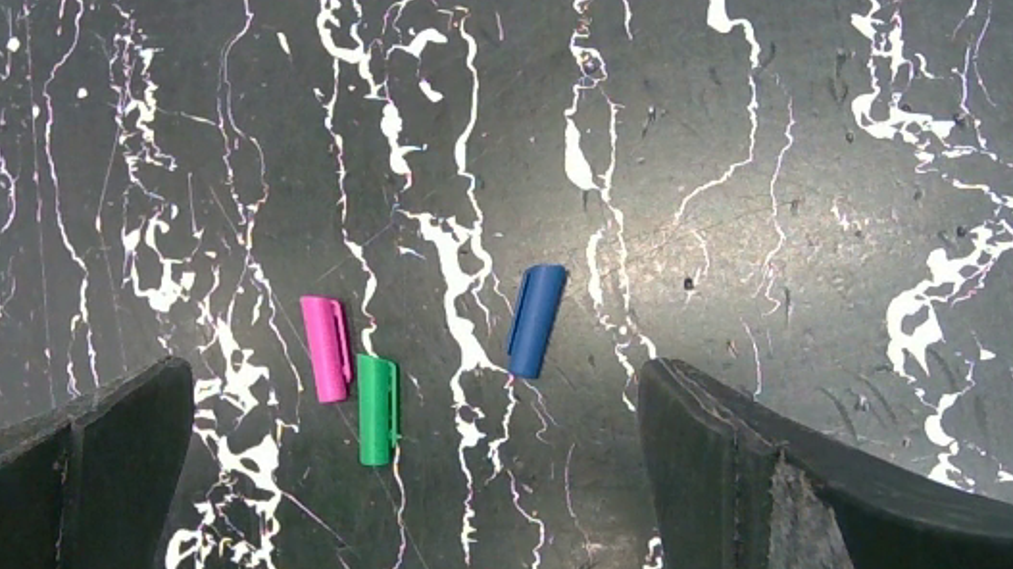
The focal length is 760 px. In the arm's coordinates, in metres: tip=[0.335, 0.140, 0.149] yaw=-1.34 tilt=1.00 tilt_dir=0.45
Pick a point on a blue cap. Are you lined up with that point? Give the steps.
Blue cap: at (541, 289)
Spot straight below the gripper: (536, 361)
Gap right in the image ≈ 0.003 m
Gap up in the image ≈ 0.025 m
Image right, in the arm's axes = (cos(yaw), sin(yaw)) = (cos(-1.34), sin(-1.34)) = (0.229, -0.973)
Image up, in the arm's axes = (-sin(yaw), cos(yaw)) = (0.973, 0.229)
Move = gap right * image right + gap up * image up = 0.003 * (0.229, -0.973) + 0.025 * (0.973, 0.229) = (0.025, 0.003) m
New position = tip + move = (0.335, 0.140) + (0.025, 0.003) = (0.360, 0.143) m
Length of the move = sqrt(0.025^2 + 0.003^2) = 0.025 m
Lined up (within 0.02 m)? 0.025 >= 0.02, so no
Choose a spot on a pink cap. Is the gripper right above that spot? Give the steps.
Pink cap: at (323, 312)
Spot straight below the gripper: (536, 361)
Gap right in the image ≈ -0.082 m
Gap up in the image ≈ 0.019 m
Image right, in the arm's axes = (cos(yaw), sin(yaw)) = (cos(-1.34), sin(-1.34)) = (0.229, -0.973)
Image up, in the arm's axes = (-sin(yaw), cos(yaw)) = (0.973, 0.229)
Move = gap right * image right + gap up * image up = -0.082 * (0.229, -0.973) + 0.019 * (0.973, 0.229) = (0.000, 0.084) m
New position = tip + move = (0.335, 0.140) + (0.000, 0.084) = (0.335, 0.224) m
Length of the move = sqrt(0.000^2 + 0.084^2) = 0.084 m
Lined up (within 0.02 m)? 0.084 >= 0.02, so no
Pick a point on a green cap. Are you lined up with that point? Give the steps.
Green cap: at (373, 373)
Spot straight below the gripper: (536, 361)
Gap right in the image ≈ -0.061 m
Gap up in the image ≈ -0.004 m
Image right, in the arm's axes = (cos(yaw), sin(yaw)) = (cos(-1.34), sin(-1.34)) = (0.229, -0.973)
Image up, in the arm's axes = (-sin(yaw), cos(yaw)) = (0.973, 0.229)
Move = gap right * image right + gap up * image up = -0.061 * (0.229, -0.973) + (-0.004) * (0.973, 0.229) = (-0.018, 0.058) m
New position = tip + move = (0.335, 0.140) + (-0.018, 0.058) = (0.317, 0.198) m
Length of the move = sqrt((-0.018)^2 + 0.058^2) = 0.061 m
Lined up (within 0.02 m)? 0.061 >= 0.02, so no
